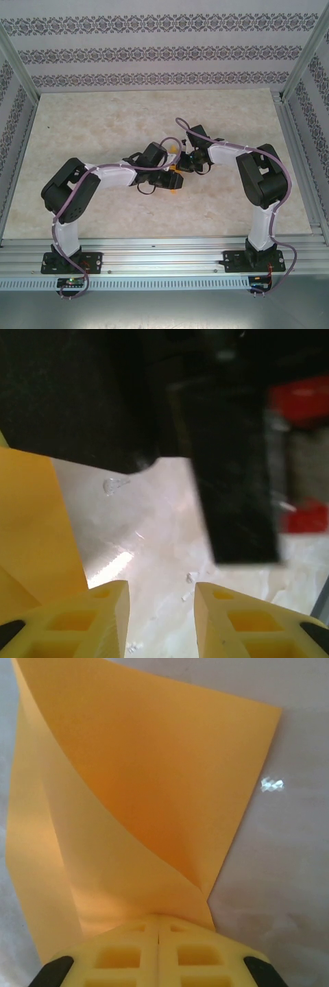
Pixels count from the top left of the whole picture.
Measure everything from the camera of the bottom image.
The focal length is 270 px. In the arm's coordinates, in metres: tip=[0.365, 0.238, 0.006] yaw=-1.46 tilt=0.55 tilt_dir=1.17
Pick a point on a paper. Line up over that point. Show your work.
Paper: at (146, 781)
Going straight down, the gripper lands at: (160, 927)
Gap right in the picture ≈ -0.004 m
Gap up in the picture ≈ 0.050 m
Picture right, in the arm's axes = (cos(yaw), sin(yaw)) = (cos(-1.46), sin(-1.46)) = (0.111, -0.994)
Picture up, in the arm's axes = (-sin(yaw), cos(yaw)) = (0.994, 0.111)
Move = gap right * picture right + gap up * picture up = -0.004 * (0.111, -0.994) + 0.050 * (0.994, 0.111) = (0.049, 0.010) m
Goal = tip + move = (0.365, 0.238) + (0.049, 0.010) = (0.414, 0.248) m
Length of the move = sqrt(0.049^2 + 0.010^2) = 0.050 m
Lined up already (within 0.02 m)? 0.050 >= 0.02, so no
